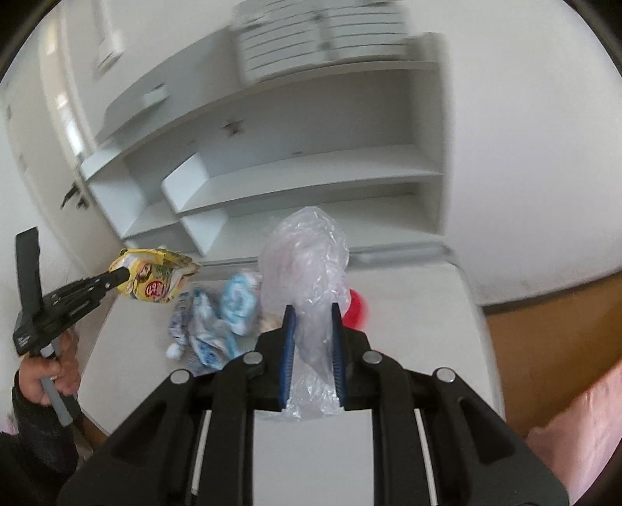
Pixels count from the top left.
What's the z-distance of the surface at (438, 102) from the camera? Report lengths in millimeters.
about 250 millimeters

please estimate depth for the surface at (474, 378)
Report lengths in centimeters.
about 20.9 centimeters

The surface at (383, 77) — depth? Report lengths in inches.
about 13.2 inches

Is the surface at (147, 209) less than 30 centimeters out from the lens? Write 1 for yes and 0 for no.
0

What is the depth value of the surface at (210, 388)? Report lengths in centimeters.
about 6.4 centimeters

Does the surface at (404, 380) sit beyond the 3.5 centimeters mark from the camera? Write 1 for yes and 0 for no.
1

